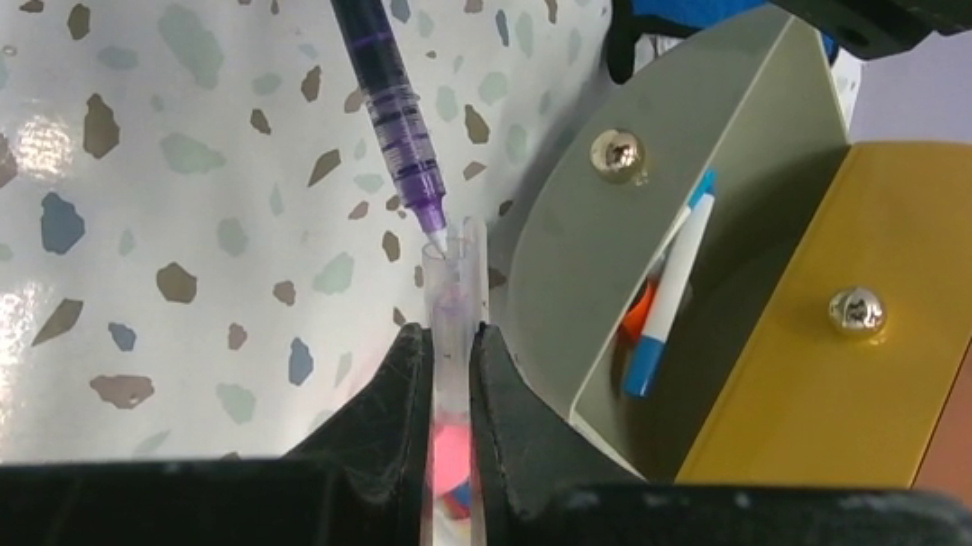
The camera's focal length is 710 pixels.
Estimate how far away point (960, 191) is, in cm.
31.2
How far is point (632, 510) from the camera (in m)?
0.032
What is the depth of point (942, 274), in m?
0.294
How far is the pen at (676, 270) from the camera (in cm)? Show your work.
True span ≈ 12.4 cm
Endpoints: (632, 395), (713, 171)
Apparent span = sqrt((713 - 632)^2 + (395 - 171)^2) = 238 px
Distance from the camera = focal length * true span / apparent span = 710 * 12.4 / 238 = 37.0 cm
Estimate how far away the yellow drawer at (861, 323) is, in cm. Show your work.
True span ≈ 7.8 cm
Endpoints: (780, 283), (956, 371)
Apparent span = sqrt((956 - 780)^2 + (371 - 283)^2) = 197 px
Distance from the camera = focal length * true span / apparent span = 710 * 7.8 / 197 = 28.1 cm
